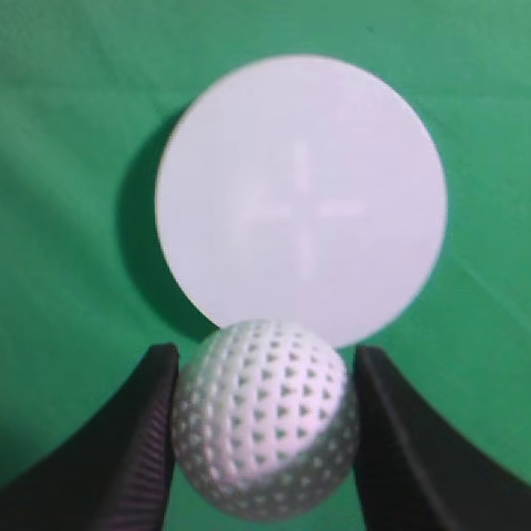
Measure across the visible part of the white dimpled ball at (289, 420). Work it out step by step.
Real span ≈ 3.4 cm
Edges: (173, 420), (357, 420)
Span in pixels = 357 - 173 = 184 px
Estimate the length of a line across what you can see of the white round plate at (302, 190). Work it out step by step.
Real span ≈ 11.8 cm
Edges: (160, 171), (445, 222)
Span in pixels = √((445 - 160)² + (222 - 171)²) = 290 px
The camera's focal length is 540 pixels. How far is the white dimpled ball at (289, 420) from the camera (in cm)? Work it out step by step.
Depth = focal length · real span / span in pixels = 540 · 3.4 / 184 = 10.0 cm
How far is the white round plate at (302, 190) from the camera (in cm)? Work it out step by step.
Depth = focal length · real span / span in pixels = 540 · 11.8 / 290 = 22.0 cm
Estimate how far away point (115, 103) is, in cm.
23.4
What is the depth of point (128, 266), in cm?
24.0
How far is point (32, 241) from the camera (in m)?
0.242
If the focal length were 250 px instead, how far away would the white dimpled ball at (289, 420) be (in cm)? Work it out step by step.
Depth = focal length · real span / span in pixels = 250 · 3.4 / 184 = 4.6 cm
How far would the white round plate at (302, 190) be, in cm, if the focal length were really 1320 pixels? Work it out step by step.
Depth = focal length · real span / span in pixels = 1320 · 11.8 / 290 = 53.7 cm
